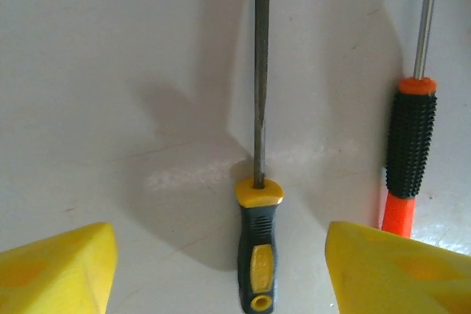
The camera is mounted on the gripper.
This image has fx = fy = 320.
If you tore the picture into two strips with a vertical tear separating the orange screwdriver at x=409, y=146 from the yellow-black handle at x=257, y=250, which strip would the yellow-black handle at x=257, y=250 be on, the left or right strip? Left.
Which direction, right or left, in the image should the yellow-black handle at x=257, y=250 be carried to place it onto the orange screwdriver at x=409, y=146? Right.
